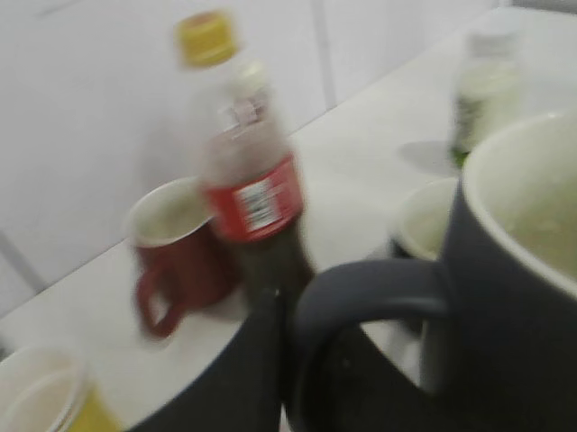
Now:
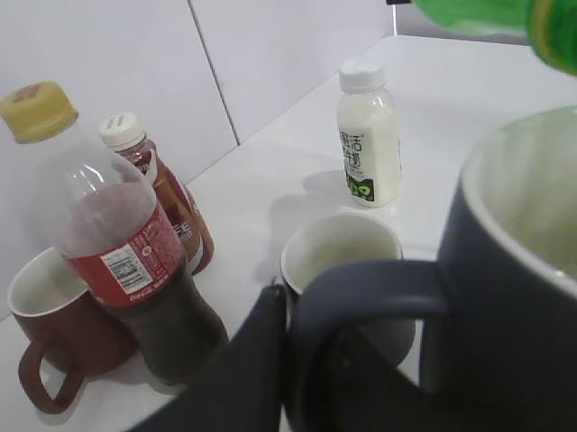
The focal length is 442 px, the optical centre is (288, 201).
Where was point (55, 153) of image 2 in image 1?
[210, 82]
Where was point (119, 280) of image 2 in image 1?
[246, 216]
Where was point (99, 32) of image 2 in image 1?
out of view
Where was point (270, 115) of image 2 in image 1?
[365, 80]
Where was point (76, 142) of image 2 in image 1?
[229, 74]
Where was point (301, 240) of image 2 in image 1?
[415, 203]
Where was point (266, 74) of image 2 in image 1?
[369, 36]
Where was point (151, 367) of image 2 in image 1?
[251, 308]
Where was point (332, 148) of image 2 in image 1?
[433, 117]
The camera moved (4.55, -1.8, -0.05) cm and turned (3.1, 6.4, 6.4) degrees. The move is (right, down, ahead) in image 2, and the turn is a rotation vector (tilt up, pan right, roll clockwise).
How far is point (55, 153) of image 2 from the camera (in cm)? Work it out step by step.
Same point in image 1: (210, 82)
Lens distortion: small
Without the rotation = (210, 82) rotated by (-3.1, -6.4, -6.4) degrees = (147, 117)
Shift in x = 147 - 55 = 92 px
Pixels from centre = 147 - 288 = -141 px
Depth = (focal length × move right - pixels from centre × move ahead) / shift = (442 × 4.55 - (-141) × (-0.05)) / 92 = (2011.1 - 7.05) / 92 = 2004.05 / 92 = 21.8 cm
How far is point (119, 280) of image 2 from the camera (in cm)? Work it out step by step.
Same point in image 1: (246, 216)
Lens distortion: small
Without the rotation = (246, 216) rotated by (-3.1, -6.4, -6.4) degrees = (199, 248)
Shift in x = 199 - 119 = 80 px
Pixels from centre = 199 - 288 = -89 px
Depth = (focal length × move right - pixels from centre × move ahead) / shift = (442 × 4.55 - (-89) × (-0.05)) / 80 = (2011.1 - 4.45) / 80 = 2006.65 / 80 = 25.1 cm
